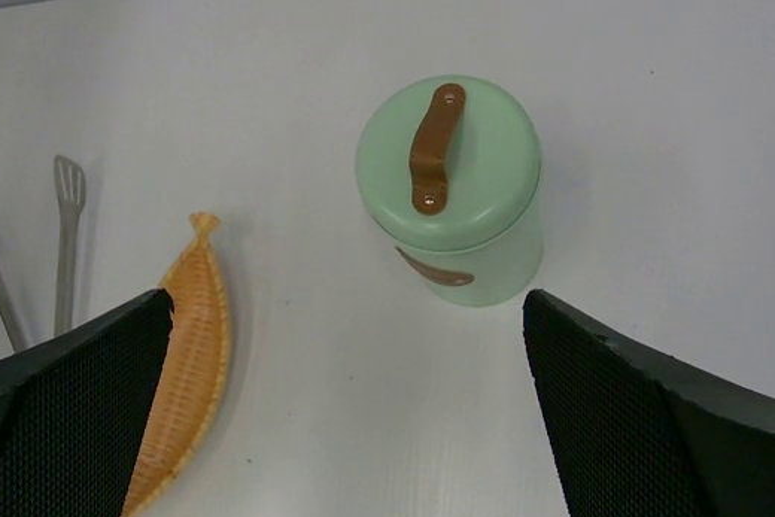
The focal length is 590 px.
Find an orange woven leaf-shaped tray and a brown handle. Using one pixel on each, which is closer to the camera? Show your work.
Orange woven leaf-shaped tray: pixel (178, 371), depth ~ 51.6 cm
Brown handle: pixel (434, 148), depth ~ 31.6 cm
Comparison: 31.6 < 51.6
Answer: brown handle
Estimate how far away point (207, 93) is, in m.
0.631
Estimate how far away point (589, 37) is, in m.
0.513
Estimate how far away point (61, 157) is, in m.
0.665
